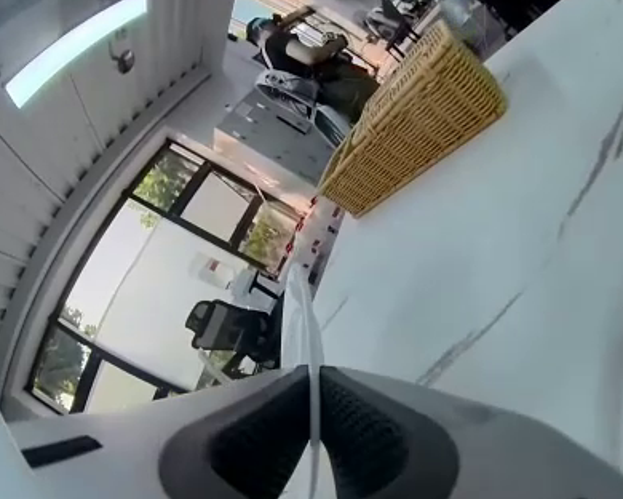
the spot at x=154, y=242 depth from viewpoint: 2.6 meters
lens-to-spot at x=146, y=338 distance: 2.3 meters
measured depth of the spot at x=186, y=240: 2.7 meters
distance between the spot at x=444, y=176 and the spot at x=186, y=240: 3.0 meters
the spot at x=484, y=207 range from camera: 0.2 meters
